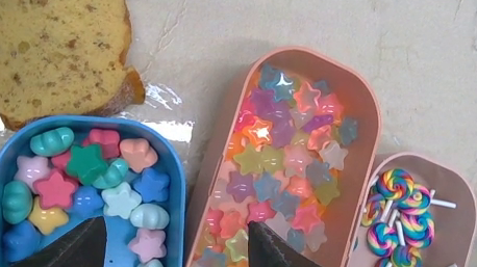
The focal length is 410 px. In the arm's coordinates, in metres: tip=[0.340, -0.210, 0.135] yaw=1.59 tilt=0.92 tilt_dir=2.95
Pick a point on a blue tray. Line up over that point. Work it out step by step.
Blue tray: pixel (121, 260)
Going straight down, the gripper lands at: (138, 212)
Error right in the image ≈ -0.009 m
Error up in the image ≈ -0.031 m
Image right, in the arm's axes = (cos(yaw), sin(yaw)) = (cos(1.59), sin(1.59)) = (-0.019, 1.000)
Image up, in the arm's axes = (-sin(yaw), cos(yaw)) = (-1.000, -0.019)
Move = error right × image right + error up × image up = -0.009 × (-0.019, 1.000) + (-0.031) × (-1.000, -0.019) = (0.031, -0.008) m
New position = tip + move = (0.340, -0.210) + (0.031, -0.008) = (0.371, -0.218) m
Distance to move = √(0.031² + (-0.008)²) = 0.032 m
Lined up before the move (within 0.02 m)? 0.032 ≥ 0.02, so no
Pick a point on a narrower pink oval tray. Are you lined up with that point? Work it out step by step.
Narrower pink oval tray: pixel (301, 61)
Going straight down, the gripper lands at: (138, 212)
Error right in the image ≈ 0.103 m
Error up in the image ≈ 0.098 m
Image right, in the arm's axes = (cos(yaw), sin(yaw)) = (cos(1.59), sin(1.59)) = (-0.019, 1.000)
Image up, in the arm's axes = (-sin(yaw), cos(yaw)) = (-1.000, -0.019)
Move = error right × image right + error up × image up = 0.103 × (-0.019, 1.000) + 0.098 × (-1.000, -0.019) = (-0.100, 0.101) m
New position = tip + move = (0.340, -0.210) + (-0.100, 0.101) = (0.240, -0.109) m
Distance to move = √((-0.100)² + 0.101²) = 0.142 m
Lined up (within 0.02 m)? 0.142 ≥ 0.02, so no
